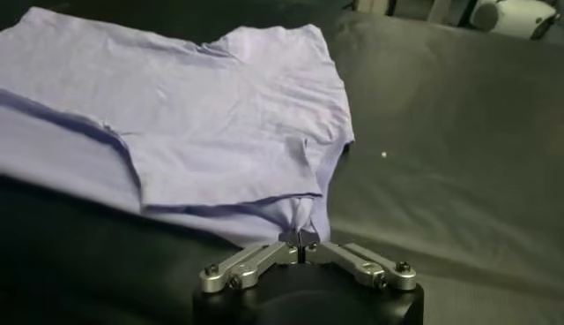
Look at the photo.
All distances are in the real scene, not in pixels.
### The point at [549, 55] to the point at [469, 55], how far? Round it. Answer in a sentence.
I get 14 cm.

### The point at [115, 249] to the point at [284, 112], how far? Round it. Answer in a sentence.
I get 21 cm.

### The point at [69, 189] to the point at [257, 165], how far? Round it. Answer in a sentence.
I get 18 cm.

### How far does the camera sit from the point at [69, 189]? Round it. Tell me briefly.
About 27 cm.

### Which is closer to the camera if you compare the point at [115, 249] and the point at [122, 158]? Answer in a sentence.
That would be the point at [115, 249].

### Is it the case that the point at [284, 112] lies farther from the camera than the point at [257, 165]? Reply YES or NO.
YES

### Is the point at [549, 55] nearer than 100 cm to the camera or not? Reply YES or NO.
YES

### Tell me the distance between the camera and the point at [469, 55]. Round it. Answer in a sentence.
It's about 47 cm away.

